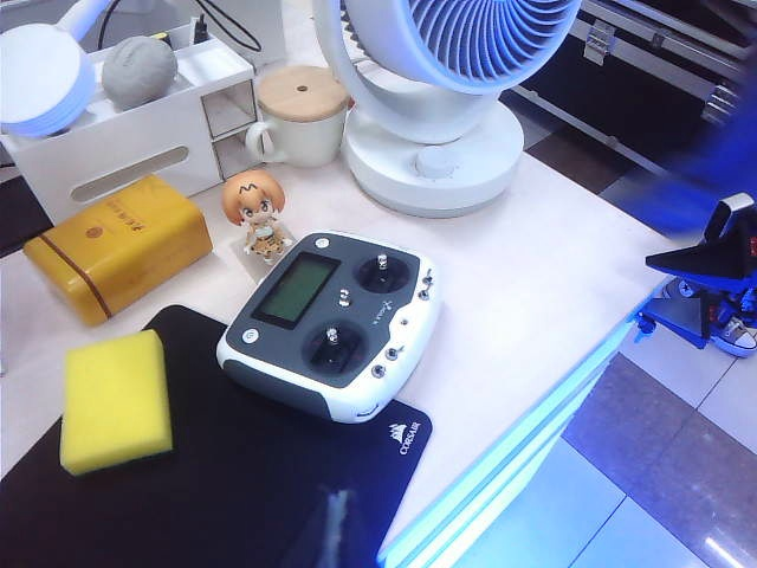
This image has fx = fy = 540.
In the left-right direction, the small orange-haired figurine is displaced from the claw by 11.5 centimetres left.
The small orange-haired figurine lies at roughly 47.7 centimetres from the camera.
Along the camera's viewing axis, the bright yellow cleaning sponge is 39.9 centimetres out.
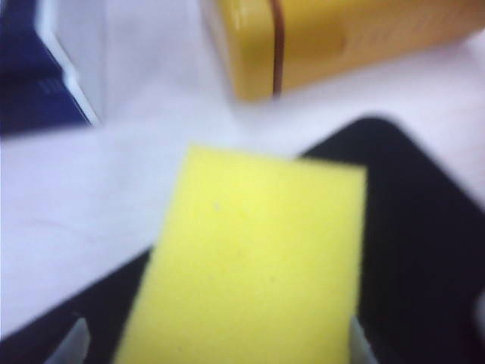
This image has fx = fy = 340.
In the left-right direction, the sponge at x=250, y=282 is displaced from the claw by 1.0 centimetres right.
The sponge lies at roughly 11.1 centimetres from the camera.
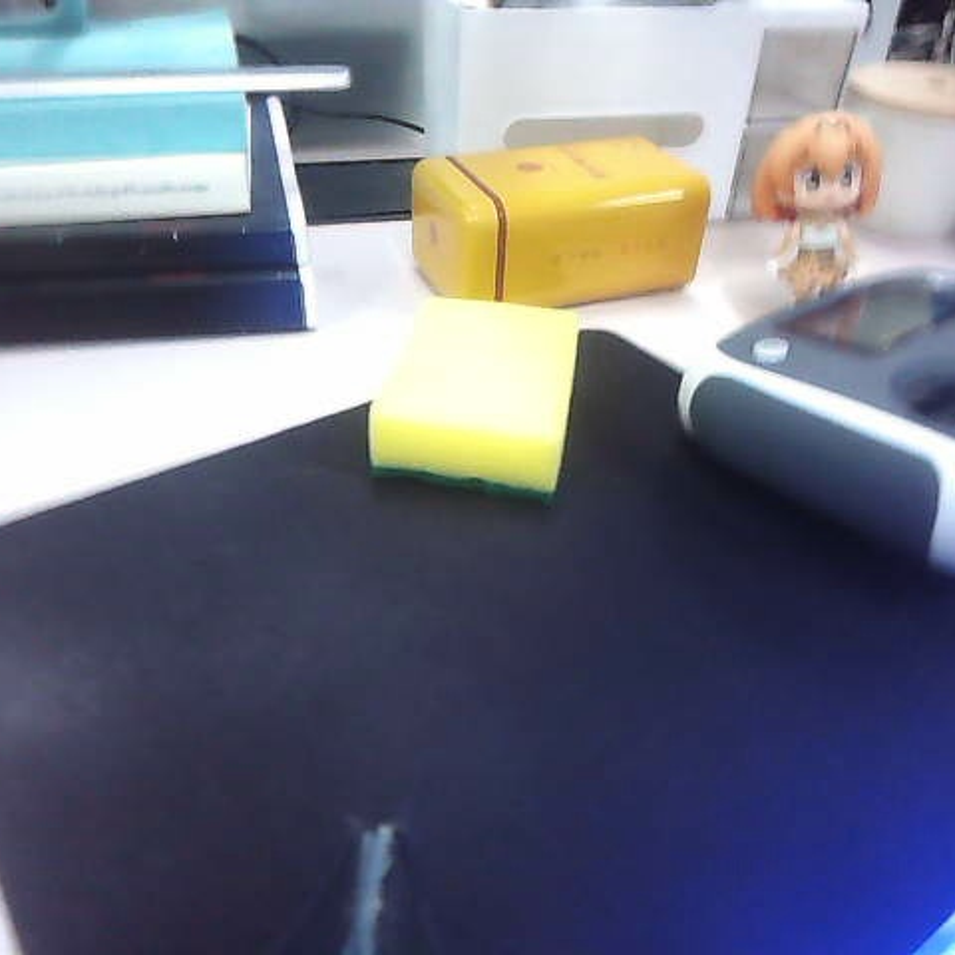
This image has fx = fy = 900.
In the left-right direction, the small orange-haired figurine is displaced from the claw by 16.8 centimetres right.
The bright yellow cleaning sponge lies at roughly 33.0 centimetres from the camera.
